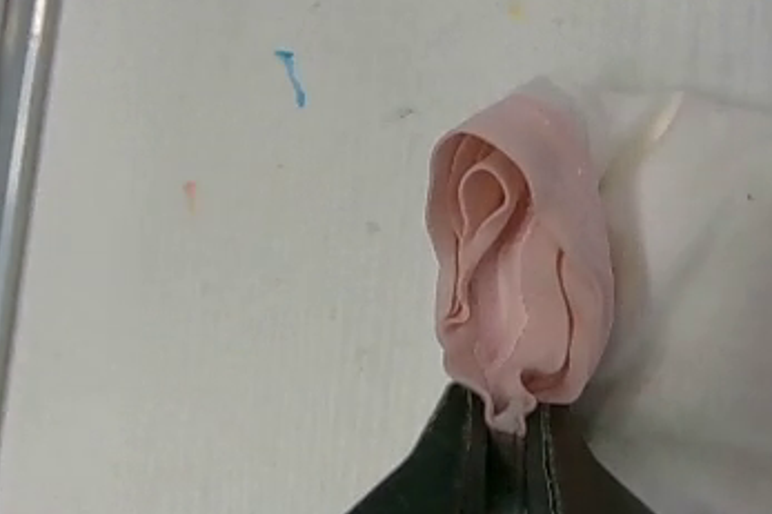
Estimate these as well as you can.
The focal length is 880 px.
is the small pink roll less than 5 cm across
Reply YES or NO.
YES.

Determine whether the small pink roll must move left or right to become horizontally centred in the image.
Left.

